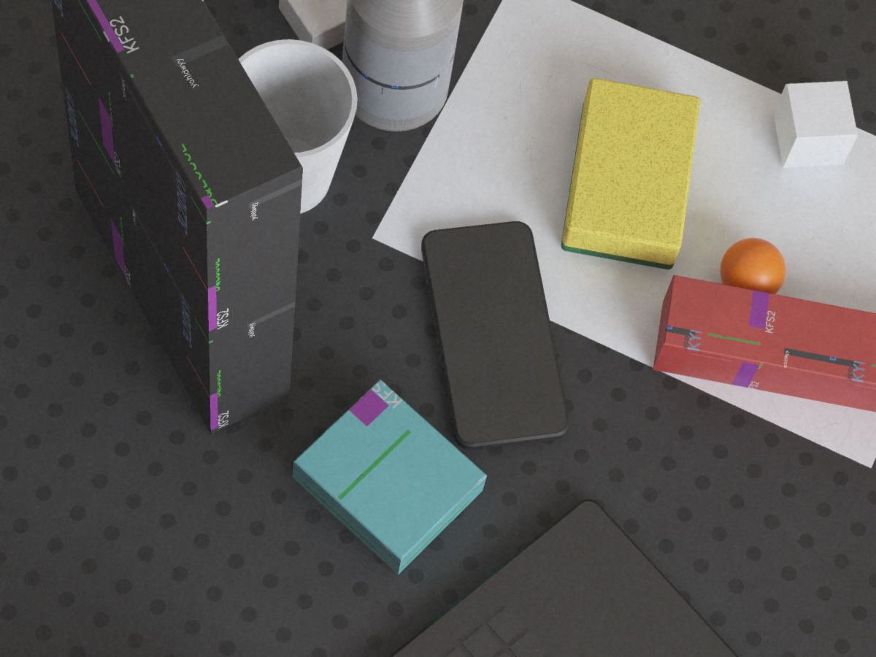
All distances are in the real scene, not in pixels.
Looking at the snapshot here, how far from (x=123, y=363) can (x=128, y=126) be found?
23.5 centimetres

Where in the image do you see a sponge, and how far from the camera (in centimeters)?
[631,174], 145.7 centimeters

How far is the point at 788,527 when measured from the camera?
1405 mm

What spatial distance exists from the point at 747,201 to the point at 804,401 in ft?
0.450

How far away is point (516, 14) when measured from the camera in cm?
153.4

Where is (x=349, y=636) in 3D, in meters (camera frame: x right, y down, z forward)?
(-0.051, 0.175, 1.357)

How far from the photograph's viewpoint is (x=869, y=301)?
147.0cm

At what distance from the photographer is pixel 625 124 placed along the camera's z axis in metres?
1.471

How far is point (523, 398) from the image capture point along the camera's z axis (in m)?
1.416

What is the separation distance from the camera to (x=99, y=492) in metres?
1.380

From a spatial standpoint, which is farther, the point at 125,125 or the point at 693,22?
the point at 693,22

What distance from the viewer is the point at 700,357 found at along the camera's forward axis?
1.411 metres

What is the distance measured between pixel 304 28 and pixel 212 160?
0.364 m

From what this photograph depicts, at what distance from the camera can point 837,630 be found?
1381 mm

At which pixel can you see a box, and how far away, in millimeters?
(388, 476), 1369 millimeters

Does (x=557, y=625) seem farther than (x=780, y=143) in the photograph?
No

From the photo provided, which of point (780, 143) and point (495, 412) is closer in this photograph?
point (495, 412)

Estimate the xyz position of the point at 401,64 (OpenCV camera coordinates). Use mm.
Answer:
(-22, -157, 1418)

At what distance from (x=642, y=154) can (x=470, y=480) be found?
0.241 meters
